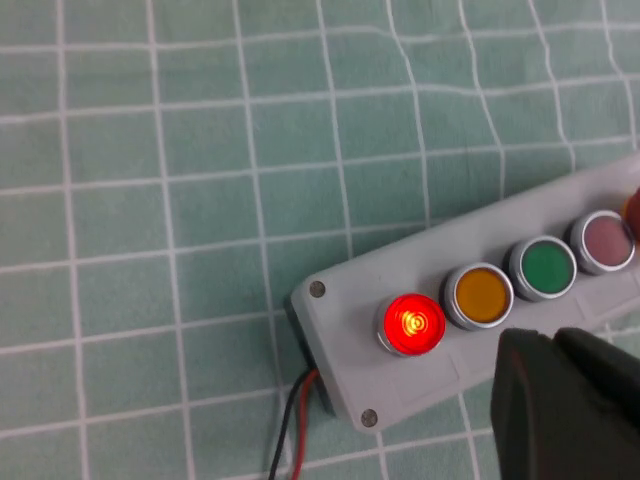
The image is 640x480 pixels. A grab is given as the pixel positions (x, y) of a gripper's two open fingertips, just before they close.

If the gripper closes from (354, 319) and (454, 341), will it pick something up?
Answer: Yes

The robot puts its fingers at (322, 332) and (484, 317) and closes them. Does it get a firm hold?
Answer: Yes

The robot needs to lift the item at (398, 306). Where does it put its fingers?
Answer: [[389, 272], [421, 381]]

